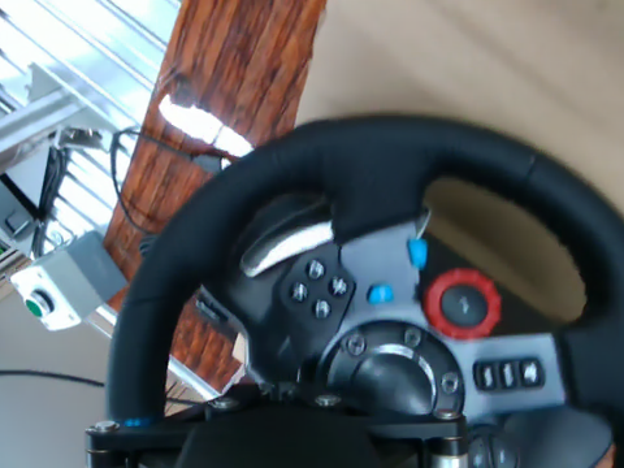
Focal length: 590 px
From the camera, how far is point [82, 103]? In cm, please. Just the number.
52.3
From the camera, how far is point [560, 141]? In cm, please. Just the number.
35.7
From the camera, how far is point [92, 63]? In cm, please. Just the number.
49.4
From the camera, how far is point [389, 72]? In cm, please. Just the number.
38.0
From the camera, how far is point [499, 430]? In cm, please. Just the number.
28.7
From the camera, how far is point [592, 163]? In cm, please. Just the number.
35.5
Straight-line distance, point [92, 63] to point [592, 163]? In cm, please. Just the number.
39.0
